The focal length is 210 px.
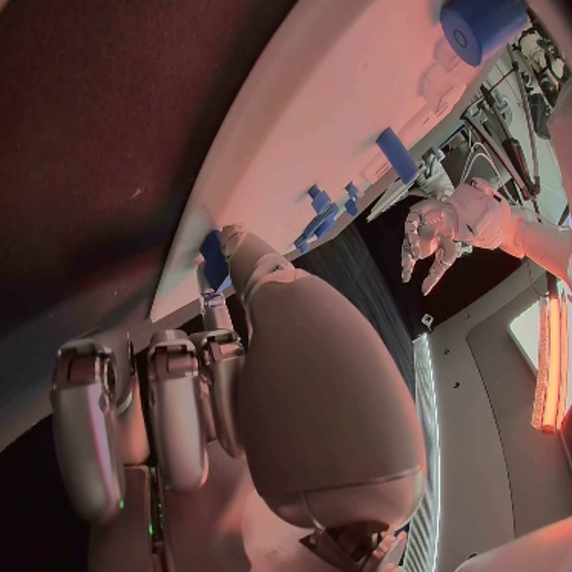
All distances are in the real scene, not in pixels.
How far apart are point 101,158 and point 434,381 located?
258.1 cm

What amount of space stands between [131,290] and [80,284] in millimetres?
41

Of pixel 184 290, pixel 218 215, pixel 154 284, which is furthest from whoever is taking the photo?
pixel 184 290

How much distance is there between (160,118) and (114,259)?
0.061m

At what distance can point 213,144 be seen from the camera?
7.5 centimetres

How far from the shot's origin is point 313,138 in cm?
8.9

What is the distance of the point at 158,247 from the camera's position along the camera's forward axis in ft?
0.333

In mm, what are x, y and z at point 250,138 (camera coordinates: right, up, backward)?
(-12, 44, -69)

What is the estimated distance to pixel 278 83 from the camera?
58 millimetres

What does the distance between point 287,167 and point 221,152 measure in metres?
0.034

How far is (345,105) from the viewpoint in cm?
7.9

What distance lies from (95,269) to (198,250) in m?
0.065

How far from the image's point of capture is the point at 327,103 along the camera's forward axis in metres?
0.071

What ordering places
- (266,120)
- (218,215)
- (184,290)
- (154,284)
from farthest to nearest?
(184,290), (154,284), (218,215), (266,120)

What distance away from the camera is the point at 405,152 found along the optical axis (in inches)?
5.24

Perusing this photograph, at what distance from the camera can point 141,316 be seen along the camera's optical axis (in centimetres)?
14.8

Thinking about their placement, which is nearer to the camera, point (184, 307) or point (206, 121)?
point (206, 121)

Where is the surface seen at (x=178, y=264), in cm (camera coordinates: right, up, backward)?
(-6.8, 1.2, -12.1)

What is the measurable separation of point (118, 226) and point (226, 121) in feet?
0.182

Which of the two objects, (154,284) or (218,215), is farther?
(154,284)

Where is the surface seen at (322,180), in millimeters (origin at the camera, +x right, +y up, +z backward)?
(28, 63, -147)

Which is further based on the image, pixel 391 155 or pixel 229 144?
pixel 391 155

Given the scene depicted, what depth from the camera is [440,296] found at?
2.404 metres
